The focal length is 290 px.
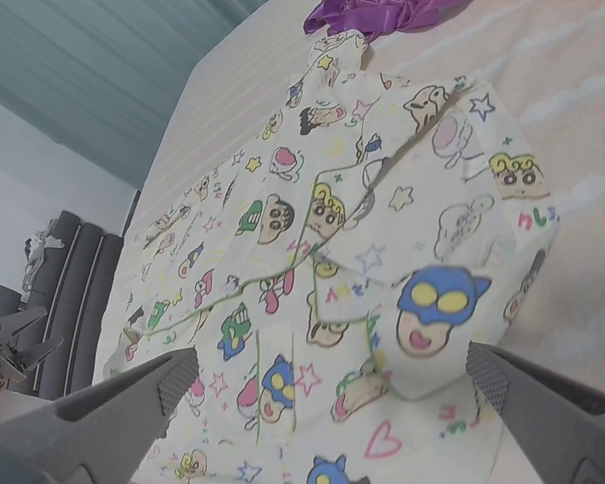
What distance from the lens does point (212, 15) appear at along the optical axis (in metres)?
1.183

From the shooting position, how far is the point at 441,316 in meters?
0.131

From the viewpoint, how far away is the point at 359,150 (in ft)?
0.827

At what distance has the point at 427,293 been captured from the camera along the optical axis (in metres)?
0.138

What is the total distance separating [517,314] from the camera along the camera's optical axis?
134 millimetres

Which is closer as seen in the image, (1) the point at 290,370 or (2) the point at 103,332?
(1) the point at 290,370

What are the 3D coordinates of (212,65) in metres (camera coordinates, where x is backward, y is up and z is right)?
(-0.930, 0.647, -0.347)

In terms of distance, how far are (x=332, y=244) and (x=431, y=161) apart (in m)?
0.104

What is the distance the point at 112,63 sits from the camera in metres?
1.332

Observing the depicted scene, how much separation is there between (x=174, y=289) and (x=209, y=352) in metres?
0.130

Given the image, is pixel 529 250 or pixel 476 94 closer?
pixel 529 250

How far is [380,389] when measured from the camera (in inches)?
6.20

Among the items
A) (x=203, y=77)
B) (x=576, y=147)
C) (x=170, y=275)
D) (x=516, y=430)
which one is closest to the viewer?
(x=516, y=430)

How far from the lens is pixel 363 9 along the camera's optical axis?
1.038ft

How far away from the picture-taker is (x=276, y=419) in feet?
0.653

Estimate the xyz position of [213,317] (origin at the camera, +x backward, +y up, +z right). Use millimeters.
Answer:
(-296, -80, -94)

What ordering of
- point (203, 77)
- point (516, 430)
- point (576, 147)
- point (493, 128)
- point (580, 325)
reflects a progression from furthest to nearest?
point (203, 77), point (493, 128), point (576, 147), point (580, 325), point (516, 430)

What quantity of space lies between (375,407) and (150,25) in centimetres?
182.8

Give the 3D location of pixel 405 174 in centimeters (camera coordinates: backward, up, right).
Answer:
(-21.6, 5.3, 8.2)

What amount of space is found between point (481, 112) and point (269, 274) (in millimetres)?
227

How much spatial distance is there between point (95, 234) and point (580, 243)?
92.70 inches

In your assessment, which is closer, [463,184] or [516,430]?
[516,430]

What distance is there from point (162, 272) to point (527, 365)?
0.460 metres
